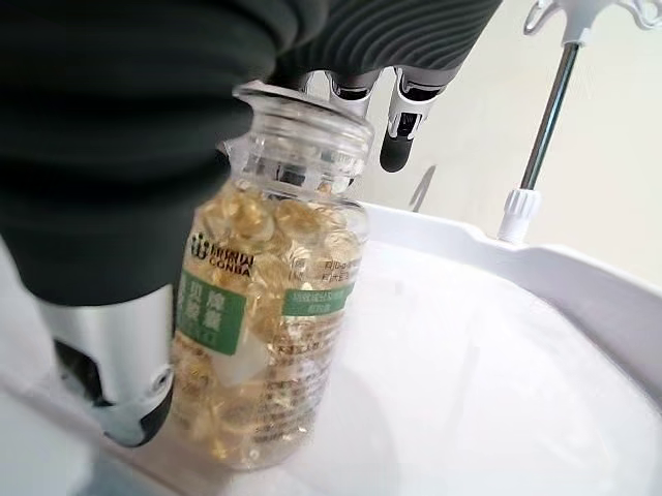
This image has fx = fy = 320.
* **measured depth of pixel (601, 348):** 19.9 centimetres
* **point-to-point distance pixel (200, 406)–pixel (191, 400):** 0.3 centimetres
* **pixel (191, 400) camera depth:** 8.1 centimetres
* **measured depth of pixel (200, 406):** 8.1 centimetres
